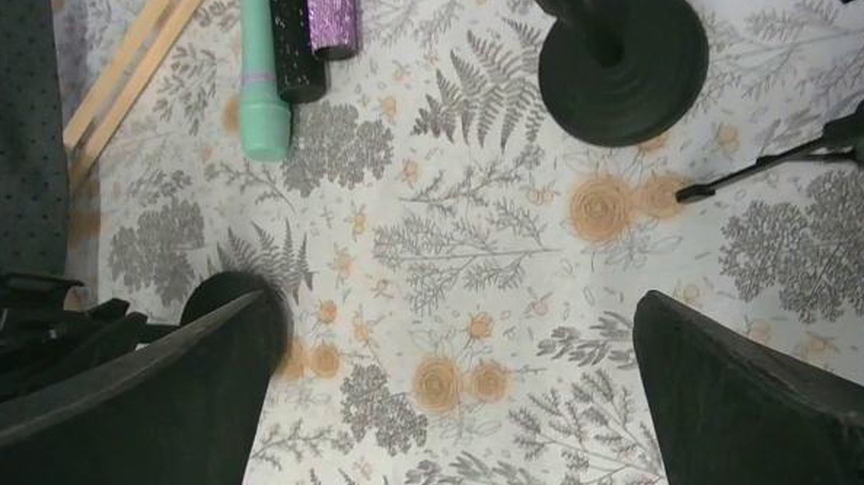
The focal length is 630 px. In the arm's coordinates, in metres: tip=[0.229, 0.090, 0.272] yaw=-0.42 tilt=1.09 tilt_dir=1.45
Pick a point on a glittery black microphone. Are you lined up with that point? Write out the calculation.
Glittery black microphone: at (297, 67)
Spot straight below the gripper: (682, 303)
Error right in the picture ≈ -0.288 m
Error up in the picture ≈ 0.197 m
Picture right, in the arm's axes = (cos(yaw), sin(yaw)) = (cos(-0.42), sin(-0.42)) = (0.913, -0.408)
Picture up, in the arm's axes = (-sin(yaw), cos(yaw)) = (0.408, 0.913)
Move = error right × picture right + error up × picture up = -0.288 × (0.913, -0.408) + 0.197 × (0.408, 0.913) = (-0.183, 0.297) m
Target = tip + move = (0.229, 0.090) + (-0.183, 0.297) = (0.046, 0.387) m
Length of the move = √((-0.183)² + 0.297²) = 0.349 m
Lined up (within 0.02 m)? 0.349 ≥ 0.02, so no
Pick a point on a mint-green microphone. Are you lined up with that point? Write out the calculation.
Mint-green microphone: at (262, 111)
Spot straight below the gripper: (682, 303)
Error right in the picture ≈ -0.319 m
Error up in the picture ≈ 0.162 m
Picture right, in the arm's axes = (cos(yaw), sin(yaw)) = (cos(-0.42), sin(-0.42)) = (0.913, -0.408)
Picture up, in the arm's axes = (-sin(yaw), cos(yaw)) = (0.408, 0.913)
Move = error right × picture right + error up × picture up = -0.319 × (0.913, -0.408) + 0.162 × (0.408, 0.913) = (-0.225, 0.278) m
Target = tip + move = (0.229, 0.090) + (-0.225, 0.278) = (0.004, 0.368) m
Length of the move = √((-0.225)² + 0.278²) = 0.358 m
Lined up (within 0.02 m)? 0.358 ≥ 0.02, so no
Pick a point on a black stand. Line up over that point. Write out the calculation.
Black stand: at (624, 53)
Spot straight below the gripper: (682, 303)
Error right in the picture ≈ -0.023 m
Error up in the picture ≈ 0.156 m
Picture right, in the arm's axes = (cos(yaw), sin(yaw)) = (cos(-0.42), sin(-0.42)) = (0.913, -0.408)
Picture up, in the arm's axes = (-sin(yaw), cos(yaw)) = (0.408, 0.913)
Move = error right × picture right + error up × picture up = -0.023 × (0.913, -0.408) + 0.156 × (0.408, 0.913) = (0.043, 0.152) m
Target = tip + move = (0.229, 0.090) + (0.043, 0.152) = (0.272, 0.242) m
Length of the move = √(0.043² + 0.152²) = 0.158 m
Already lined up (within 0.02 m)? 0.158 ≥ 0.02, so no
